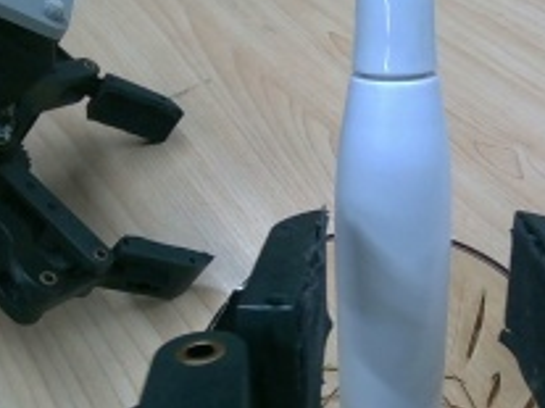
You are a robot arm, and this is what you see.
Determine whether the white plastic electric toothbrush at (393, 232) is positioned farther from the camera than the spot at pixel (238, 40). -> no
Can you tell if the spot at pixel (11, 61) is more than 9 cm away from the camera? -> yes
